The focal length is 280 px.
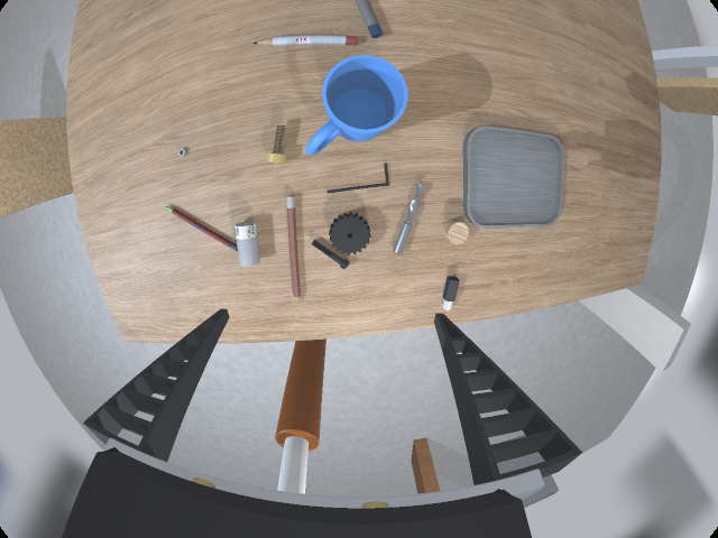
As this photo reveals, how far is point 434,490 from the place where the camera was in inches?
60.14

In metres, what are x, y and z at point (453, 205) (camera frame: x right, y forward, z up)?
(0.118, 0.323, 0.079)

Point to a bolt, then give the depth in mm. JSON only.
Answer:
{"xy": [331, 254], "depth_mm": 330}

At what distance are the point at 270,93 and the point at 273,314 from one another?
0.943 feet

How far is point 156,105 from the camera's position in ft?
0.808

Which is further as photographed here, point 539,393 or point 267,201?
point 539,393

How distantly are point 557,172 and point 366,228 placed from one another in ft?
0.947

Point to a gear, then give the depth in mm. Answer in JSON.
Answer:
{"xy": [349, 226], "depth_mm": 308}

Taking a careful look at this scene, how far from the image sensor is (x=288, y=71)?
251 millimetres

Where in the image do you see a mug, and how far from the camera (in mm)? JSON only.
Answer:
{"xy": [360, 101], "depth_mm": 268}

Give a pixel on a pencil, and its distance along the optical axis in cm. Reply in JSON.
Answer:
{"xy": [293, 246], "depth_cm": 32.3}

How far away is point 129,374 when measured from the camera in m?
1.643

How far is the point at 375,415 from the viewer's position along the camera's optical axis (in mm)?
1828

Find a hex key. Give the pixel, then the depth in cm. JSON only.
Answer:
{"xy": [365, 186], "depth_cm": 30.7}

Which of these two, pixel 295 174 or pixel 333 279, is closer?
pixel 295 174

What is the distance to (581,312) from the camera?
1.601 m

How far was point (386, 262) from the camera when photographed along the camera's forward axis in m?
0.348

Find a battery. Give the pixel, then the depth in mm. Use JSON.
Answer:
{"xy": [247, 243], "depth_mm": 303}

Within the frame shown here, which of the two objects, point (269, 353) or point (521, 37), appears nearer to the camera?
point (521, 37)

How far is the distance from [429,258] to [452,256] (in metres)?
0.033

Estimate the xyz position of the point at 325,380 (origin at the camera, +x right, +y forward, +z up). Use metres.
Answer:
(-0.212, 1.660, -0.716)

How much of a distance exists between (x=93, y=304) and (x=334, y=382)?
1.927m

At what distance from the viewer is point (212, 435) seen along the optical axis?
1930 mm
